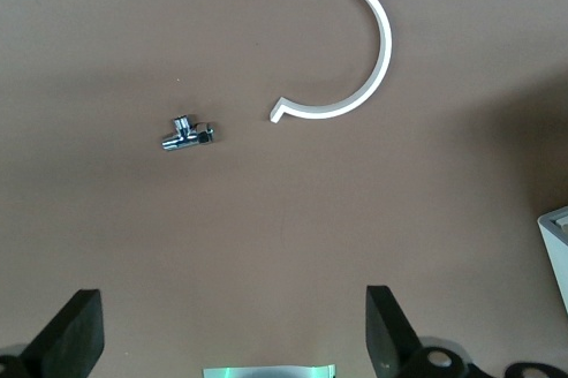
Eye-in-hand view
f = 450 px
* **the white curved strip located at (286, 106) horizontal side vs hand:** Right
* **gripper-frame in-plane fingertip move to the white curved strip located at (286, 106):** Right: 0.034 m / up: 0.057 m
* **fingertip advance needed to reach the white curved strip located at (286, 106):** 0.351 m
